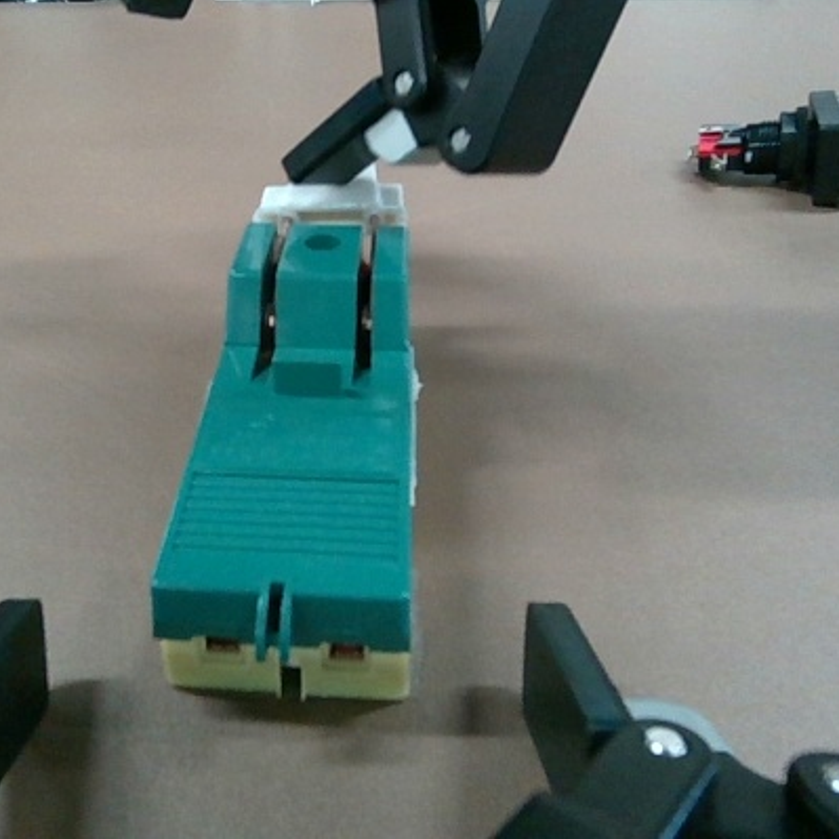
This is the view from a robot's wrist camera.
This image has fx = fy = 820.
How much should the claw move across and up or down to aim at the load switch at (293, 507)? (in mm)
=> right by 3, up by 35
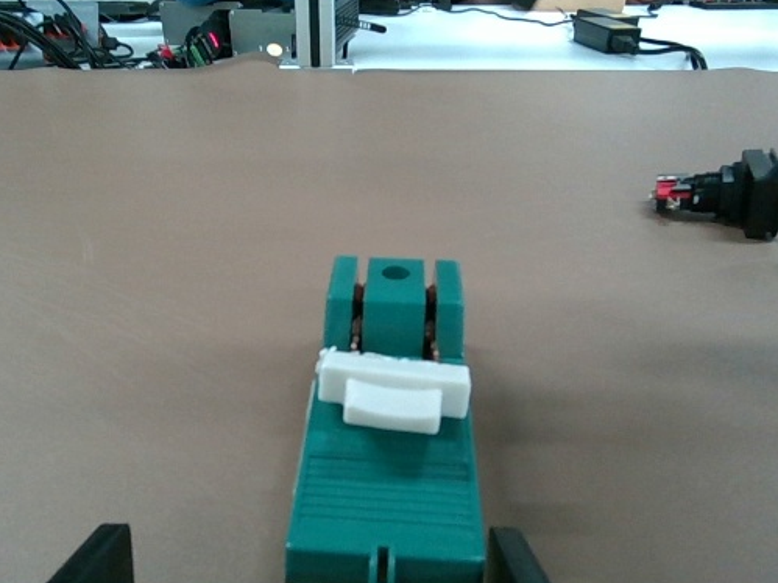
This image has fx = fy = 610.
How much should the claw move across and up or down to aim at the switch at (387, 476)? (in mm)
=> right by 20, up by 30
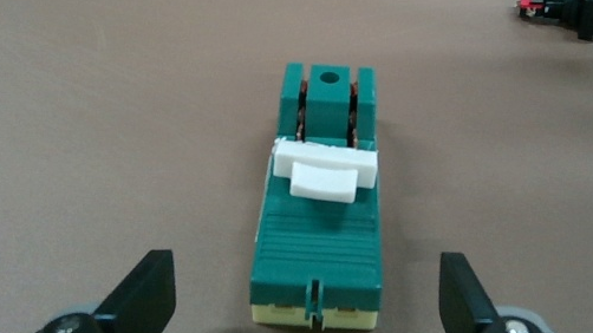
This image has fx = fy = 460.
How much should the claw move across and up or down to aim at the switch at (320, 230)? (in mm)
=> right by 5, up by 19
